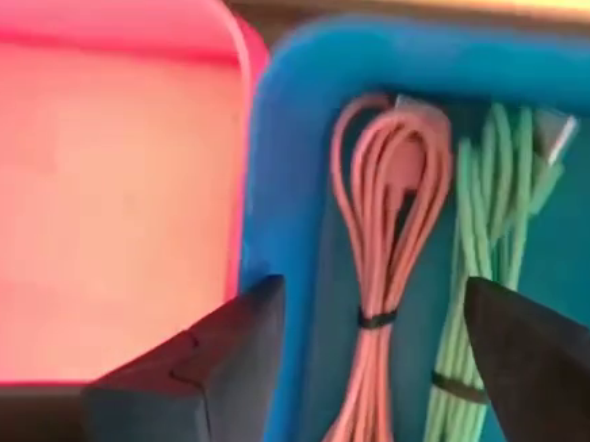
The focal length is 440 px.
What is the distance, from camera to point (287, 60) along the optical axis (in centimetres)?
9.2

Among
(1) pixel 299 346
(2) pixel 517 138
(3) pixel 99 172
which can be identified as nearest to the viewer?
(2) pixel 517 138

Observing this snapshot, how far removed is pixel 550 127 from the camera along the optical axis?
12.8cm

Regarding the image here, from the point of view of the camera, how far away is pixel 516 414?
79 mm

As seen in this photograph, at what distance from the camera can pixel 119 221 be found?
0.179 metres

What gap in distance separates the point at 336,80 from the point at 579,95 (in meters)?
0.063

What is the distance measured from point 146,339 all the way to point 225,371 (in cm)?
13.4

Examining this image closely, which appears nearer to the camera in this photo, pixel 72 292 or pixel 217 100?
pixel 217 100

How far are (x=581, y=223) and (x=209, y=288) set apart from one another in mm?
136

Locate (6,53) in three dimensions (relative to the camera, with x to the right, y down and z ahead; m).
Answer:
(-0.109, -0.064, 0.177)

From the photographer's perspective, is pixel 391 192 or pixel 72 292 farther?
pixel 72 292

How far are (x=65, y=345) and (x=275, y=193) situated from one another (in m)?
0.143

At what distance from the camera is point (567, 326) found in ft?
0.240

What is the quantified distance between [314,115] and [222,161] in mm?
55

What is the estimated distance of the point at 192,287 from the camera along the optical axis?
177 mm

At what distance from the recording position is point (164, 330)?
0.604 feet

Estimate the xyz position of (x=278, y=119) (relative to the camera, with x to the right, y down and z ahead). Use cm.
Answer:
(-0.4, -2.3, 10.0)

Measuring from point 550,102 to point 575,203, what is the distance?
40 millimetres

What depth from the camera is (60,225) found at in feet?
0.611

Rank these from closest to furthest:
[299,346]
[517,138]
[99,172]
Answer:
[517,138], [299,346], [99,172]

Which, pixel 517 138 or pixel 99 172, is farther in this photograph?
pixel 99 172

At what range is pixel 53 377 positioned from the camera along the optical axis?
0.202 m

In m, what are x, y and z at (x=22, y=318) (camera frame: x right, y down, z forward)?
(-0.116, 0.042, 0.200)
